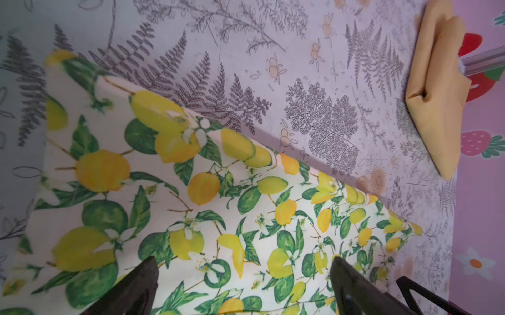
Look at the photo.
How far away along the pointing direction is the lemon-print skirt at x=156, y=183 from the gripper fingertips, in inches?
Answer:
Roughly 1.0 in.
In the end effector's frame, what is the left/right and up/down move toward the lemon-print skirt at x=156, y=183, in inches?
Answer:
Left: 2.1 in, then up: 1.3 in.
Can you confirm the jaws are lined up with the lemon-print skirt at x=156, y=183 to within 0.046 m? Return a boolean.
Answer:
False
